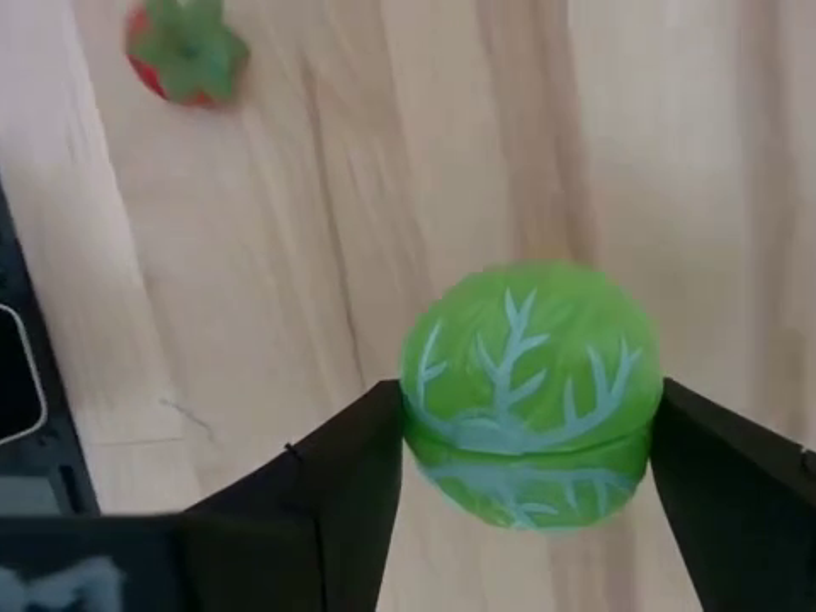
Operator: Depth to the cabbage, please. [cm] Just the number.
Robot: 9.1
